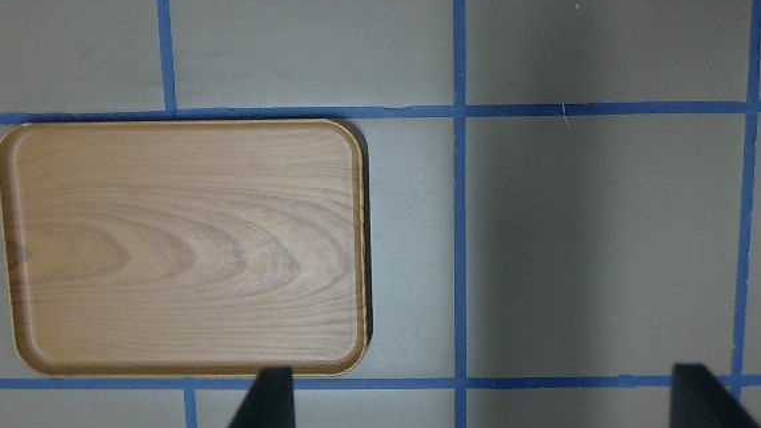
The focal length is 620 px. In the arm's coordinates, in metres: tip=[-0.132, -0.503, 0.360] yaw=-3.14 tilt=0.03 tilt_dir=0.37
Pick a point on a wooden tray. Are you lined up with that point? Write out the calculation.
Wooden tray: at (176, 248)
Going straight down, the gripper lands at: (455, 176)
Offset right in the picture: about -0.242 m
Offset up in the picture: about -0.062 m
Picture right, in the arm's axes = (cos(yaw), sin(yaw)) = (cos(-3.14), sin(-3.14)) = (-1.000, -0.002)
Picture up, in the arm's axes = (-sin(yaw), cos(yaw)) = (0.002, -1.000)
Move = offset right * picture right + offset up * picture up = -0.242 * (-1.000, -0.002) + (-0.062) * (0.002, -1.000) = (0.242, 0.062) m
Goal = tip + move = (-0.132, -0.503) + (0.242, 0.062) = (0.110, -0.441) m
Distance to move = sqrt(0.242^2 + 0.062^2) = 0.250 m
Lined up (within 0.02 m)? 0.250 >= 0.02, so no
